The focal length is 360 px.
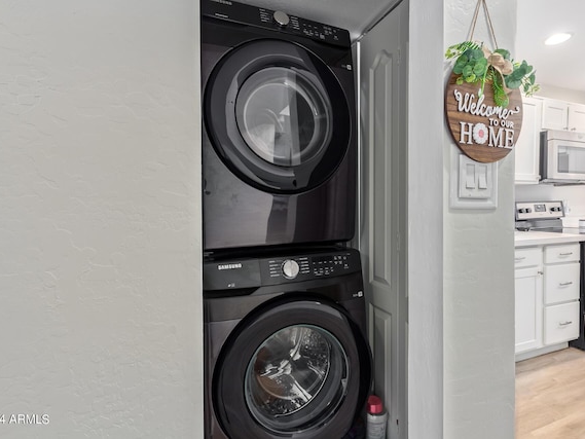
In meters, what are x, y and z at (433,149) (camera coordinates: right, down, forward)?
(0.41, -0.20, 1.04)

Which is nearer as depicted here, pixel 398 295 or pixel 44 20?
pixel 44 20

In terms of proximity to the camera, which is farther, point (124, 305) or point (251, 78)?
point (251, 78)

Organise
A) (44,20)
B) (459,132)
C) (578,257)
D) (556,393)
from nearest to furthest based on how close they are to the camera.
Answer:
(44,20)
(459,132)
(556,393)
(578,257)

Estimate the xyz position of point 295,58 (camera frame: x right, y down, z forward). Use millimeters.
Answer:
(12, -543, 1218)

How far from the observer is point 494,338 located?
3.70ft

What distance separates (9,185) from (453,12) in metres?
1.20

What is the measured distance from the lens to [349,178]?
52.8 inches

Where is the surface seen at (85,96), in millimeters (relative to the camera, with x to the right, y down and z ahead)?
(-422, -253, 759)

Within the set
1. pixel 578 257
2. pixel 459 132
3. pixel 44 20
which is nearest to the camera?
pixel 44 20

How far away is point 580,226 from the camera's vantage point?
335 cm

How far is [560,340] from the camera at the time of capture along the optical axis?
9.76 ft

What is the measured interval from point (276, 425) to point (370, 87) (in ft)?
4.11

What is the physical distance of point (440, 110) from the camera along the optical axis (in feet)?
3.40

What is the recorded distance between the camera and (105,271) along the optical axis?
77 cm

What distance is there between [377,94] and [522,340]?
100 inches

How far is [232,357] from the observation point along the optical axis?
3.46 ft

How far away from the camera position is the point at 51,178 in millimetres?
738

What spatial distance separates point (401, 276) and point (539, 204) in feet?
10.7

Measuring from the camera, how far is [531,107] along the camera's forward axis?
3276 millimetres

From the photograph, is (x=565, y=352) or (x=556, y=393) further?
(x=565, y=352)

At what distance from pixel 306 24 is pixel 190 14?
1.88 ft

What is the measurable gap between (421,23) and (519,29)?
7.53ft
